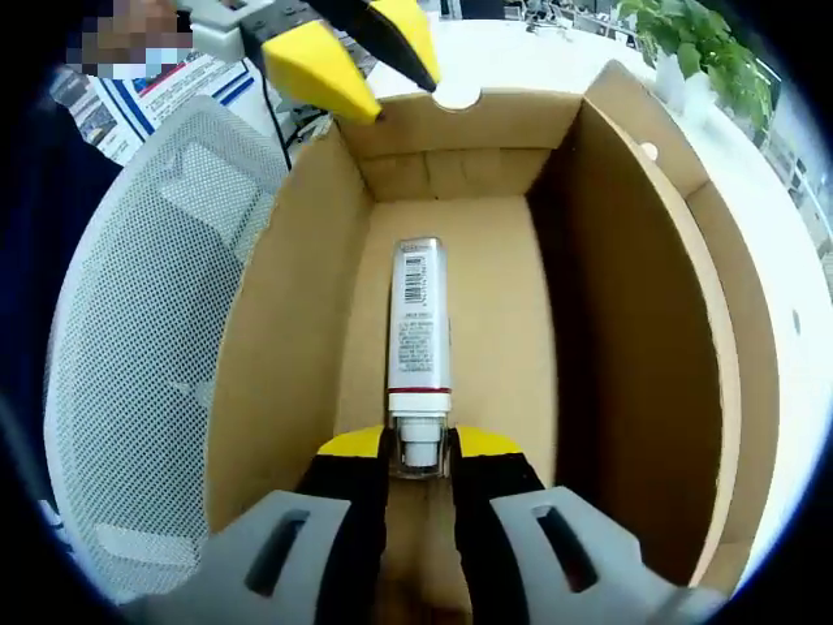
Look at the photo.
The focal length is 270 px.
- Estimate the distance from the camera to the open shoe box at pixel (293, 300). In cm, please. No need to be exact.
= 12
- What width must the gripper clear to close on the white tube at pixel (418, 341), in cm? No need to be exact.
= 3
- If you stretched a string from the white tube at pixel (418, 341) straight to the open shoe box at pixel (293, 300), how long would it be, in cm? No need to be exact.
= 6
